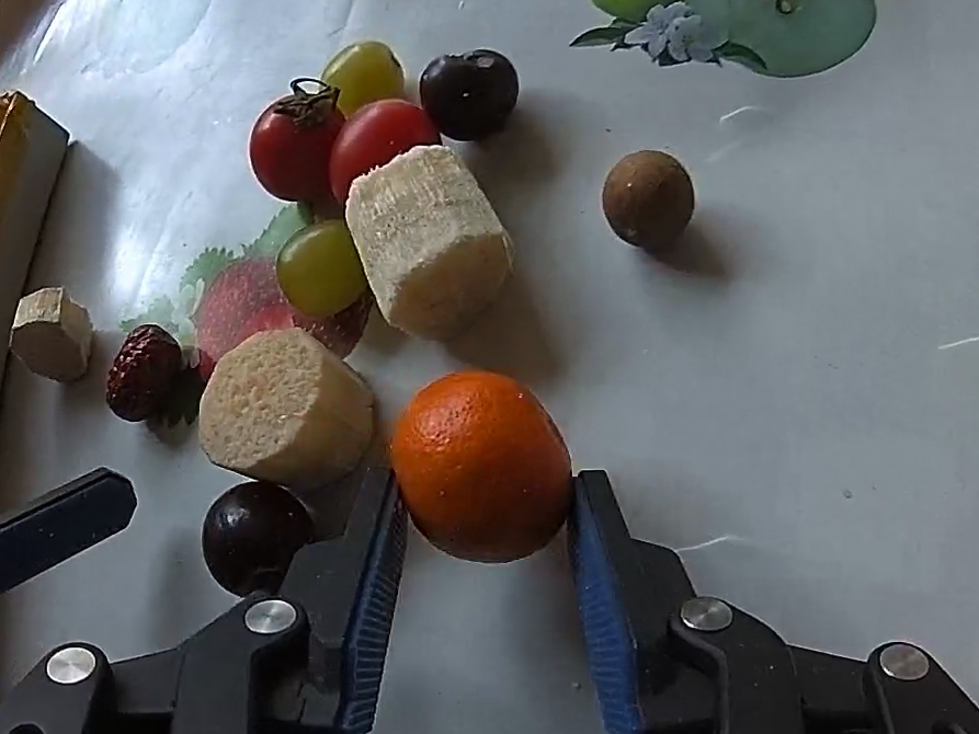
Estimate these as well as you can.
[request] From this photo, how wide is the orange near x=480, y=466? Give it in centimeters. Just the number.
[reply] 2.9
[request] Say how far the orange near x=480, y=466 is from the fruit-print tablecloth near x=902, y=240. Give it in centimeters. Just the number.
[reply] 11.1
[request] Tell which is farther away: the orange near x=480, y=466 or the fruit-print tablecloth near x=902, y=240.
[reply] fruit-print tablecloth
